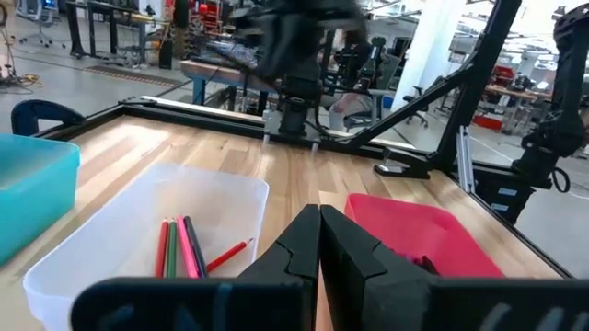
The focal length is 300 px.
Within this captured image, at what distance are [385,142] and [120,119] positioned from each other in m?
0.599

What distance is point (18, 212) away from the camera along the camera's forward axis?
0.255 m

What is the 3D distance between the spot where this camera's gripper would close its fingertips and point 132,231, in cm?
25.9

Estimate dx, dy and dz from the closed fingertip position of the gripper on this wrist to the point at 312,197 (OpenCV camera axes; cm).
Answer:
(1.4, 2.6, 35.6)

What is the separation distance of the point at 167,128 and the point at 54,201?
0.342 m

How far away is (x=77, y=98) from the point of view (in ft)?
10.034

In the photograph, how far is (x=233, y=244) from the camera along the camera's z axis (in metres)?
0.326

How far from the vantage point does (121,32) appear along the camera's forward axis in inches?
183.79

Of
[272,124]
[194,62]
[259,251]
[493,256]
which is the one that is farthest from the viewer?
[194,62]

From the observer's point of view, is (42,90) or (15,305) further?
(42,90)

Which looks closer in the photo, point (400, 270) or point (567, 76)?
point (400, 270)

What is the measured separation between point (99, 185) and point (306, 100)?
425 millimetres

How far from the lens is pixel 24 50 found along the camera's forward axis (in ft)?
14.039

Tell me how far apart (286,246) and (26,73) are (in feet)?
15.957

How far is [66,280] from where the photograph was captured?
0.201 metres

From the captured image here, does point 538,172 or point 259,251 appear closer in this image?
point 259,251

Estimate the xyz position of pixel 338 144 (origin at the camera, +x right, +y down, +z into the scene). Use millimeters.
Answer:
(95, -53, 682)

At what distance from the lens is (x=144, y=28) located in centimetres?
466.1

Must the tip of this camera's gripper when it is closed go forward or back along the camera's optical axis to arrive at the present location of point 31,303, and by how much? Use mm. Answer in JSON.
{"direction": "forward", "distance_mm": 49}

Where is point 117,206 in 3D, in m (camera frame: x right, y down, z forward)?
(-0.156, 0.034, 0.258)

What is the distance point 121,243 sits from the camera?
0.909 feet

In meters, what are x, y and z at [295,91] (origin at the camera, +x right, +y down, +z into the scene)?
(-0.002, -0.167, 0.649)

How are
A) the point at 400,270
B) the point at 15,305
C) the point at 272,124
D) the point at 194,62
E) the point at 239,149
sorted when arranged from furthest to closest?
the point at 194,62
the point at 272,124
the point at 239,149
the point at 15,305
the point at 400,270

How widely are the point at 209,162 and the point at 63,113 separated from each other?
25.8 cm

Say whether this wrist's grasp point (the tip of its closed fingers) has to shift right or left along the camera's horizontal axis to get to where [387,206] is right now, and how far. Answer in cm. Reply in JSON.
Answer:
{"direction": "right", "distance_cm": 10.1}

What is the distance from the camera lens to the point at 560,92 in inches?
26.33

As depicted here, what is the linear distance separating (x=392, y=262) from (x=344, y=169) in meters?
0.542
